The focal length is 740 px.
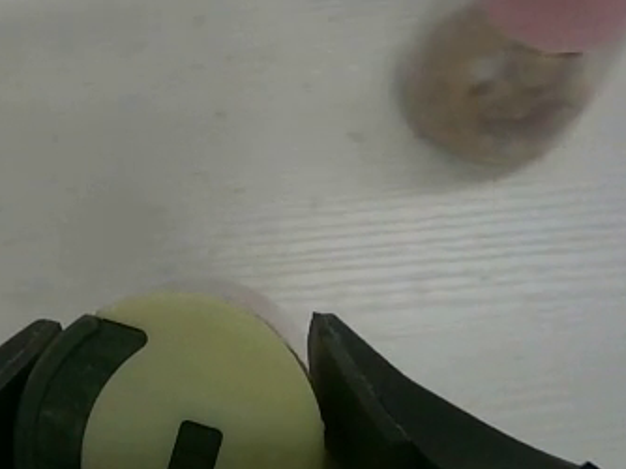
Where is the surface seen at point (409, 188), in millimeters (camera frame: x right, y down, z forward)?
(34, -17, 274)

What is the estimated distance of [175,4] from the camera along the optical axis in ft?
0.949

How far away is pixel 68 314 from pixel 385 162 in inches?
5.05

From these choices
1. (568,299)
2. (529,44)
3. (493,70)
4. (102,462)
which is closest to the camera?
(102,462)

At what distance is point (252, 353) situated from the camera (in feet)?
0.334

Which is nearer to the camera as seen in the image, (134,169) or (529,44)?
(529,44)

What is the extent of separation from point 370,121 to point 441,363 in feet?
0.299

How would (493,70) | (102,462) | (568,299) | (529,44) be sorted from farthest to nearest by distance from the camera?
(568,299)
(493,70)
(529,44)
(102,462)

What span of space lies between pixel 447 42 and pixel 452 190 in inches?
2.07

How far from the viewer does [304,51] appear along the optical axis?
286 millimetres

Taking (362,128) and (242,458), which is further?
(362,128)

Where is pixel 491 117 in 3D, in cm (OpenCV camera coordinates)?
(5.8, -3.8, 25.2)

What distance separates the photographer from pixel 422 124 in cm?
28.0

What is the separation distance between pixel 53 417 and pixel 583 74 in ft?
0.593

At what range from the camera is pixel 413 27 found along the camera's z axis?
0.290 meters

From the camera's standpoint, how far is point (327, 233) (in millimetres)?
269

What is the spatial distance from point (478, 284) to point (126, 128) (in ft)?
0.463

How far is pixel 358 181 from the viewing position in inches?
10.80

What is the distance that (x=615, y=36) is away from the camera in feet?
0.655

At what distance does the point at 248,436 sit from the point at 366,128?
196mm

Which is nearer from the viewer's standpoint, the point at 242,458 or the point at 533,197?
the point at 242,458

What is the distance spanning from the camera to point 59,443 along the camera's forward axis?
0.315ft

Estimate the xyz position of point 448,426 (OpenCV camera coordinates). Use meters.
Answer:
(0.016, 0.023, 0.090)
